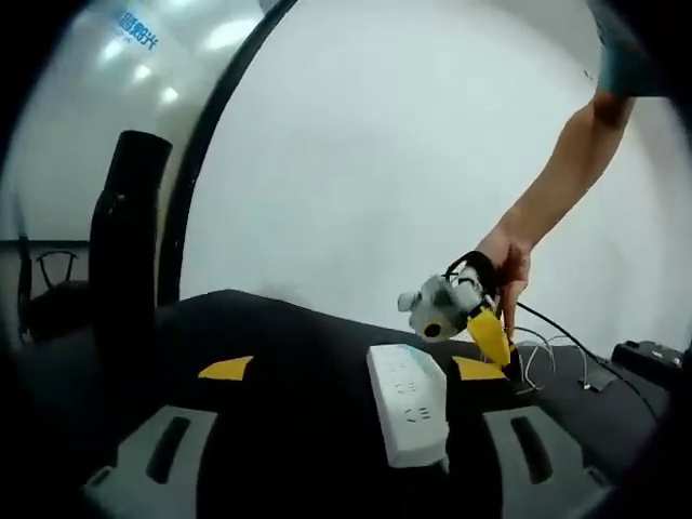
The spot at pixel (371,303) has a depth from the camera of 45.0 cm.
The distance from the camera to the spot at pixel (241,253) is 44.8 cm.
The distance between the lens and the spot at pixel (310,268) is 44.7 cm.
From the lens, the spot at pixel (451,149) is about 41.7 cm away.
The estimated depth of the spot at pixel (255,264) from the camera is 44.9 cm.
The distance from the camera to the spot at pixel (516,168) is 41.4 cm.
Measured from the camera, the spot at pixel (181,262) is 45.4 cm away.
